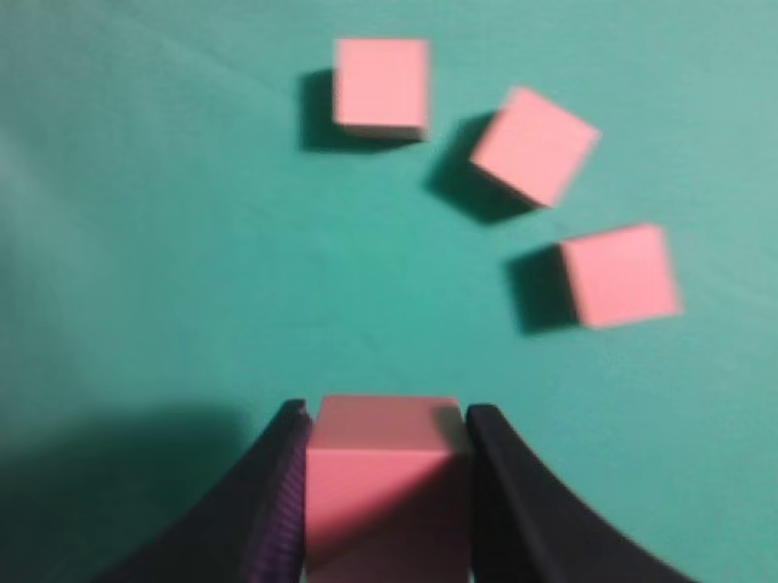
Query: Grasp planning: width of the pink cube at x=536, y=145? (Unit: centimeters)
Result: 3.2cm
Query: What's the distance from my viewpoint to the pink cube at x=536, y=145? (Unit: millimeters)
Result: 201mm
